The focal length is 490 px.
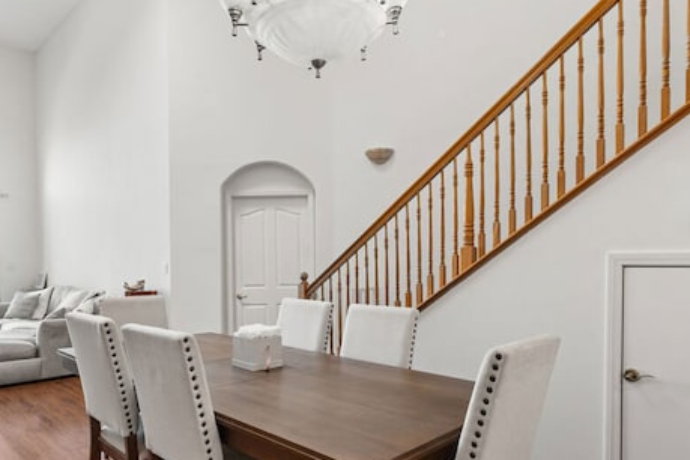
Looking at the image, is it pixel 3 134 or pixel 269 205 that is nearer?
pixel 269 205

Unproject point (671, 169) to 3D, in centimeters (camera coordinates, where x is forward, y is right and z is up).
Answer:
(243, 149, 27)

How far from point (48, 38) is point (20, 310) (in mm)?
4232

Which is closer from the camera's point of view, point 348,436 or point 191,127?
point 348,436

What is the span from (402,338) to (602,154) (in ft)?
4.58

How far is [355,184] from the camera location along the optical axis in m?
5.07

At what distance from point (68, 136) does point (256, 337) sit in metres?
5.99

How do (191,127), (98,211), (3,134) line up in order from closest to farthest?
(191,127) < (98,211) < (3,134)

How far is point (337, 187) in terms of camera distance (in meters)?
5.20

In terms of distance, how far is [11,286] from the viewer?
7.23 meters

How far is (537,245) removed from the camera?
2.83 meters

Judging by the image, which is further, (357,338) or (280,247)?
(280,247)

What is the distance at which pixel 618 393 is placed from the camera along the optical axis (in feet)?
8.38

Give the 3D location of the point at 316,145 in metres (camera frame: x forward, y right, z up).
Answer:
(5.19, -0.32, 0.89)

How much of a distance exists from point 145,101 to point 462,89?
10.8 feet

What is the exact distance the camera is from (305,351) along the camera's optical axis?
285cm

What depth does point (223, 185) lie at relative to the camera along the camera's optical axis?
16.8 ft

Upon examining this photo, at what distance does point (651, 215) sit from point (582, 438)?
3.94 ft

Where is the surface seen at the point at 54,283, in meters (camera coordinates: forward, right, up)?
(7.05, -4.44, -0.82)

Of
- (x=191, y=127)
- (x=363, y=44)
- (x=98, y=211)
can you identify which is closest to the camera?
(x=363, y=44)

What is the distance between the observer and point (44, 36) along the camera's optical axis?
24.2 feet

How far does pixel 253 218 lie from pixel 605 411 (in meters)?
3.69

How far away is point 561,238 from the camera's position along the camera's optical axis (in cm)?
275
